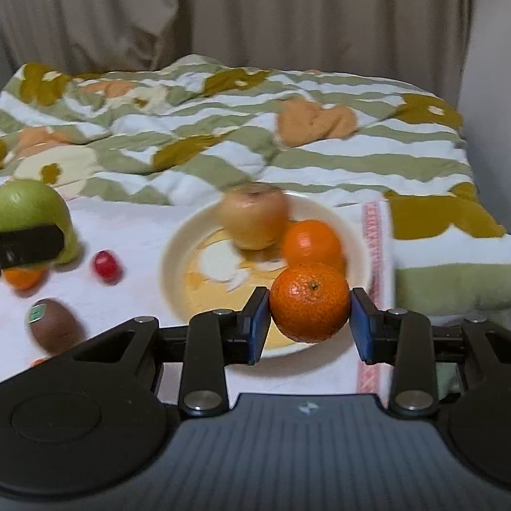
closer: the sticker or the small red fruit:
the sticker
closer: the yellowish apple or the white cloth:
the yellowish apple
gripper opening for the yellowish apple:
6.9 centimetres
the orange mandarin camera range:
13.0 centimetres
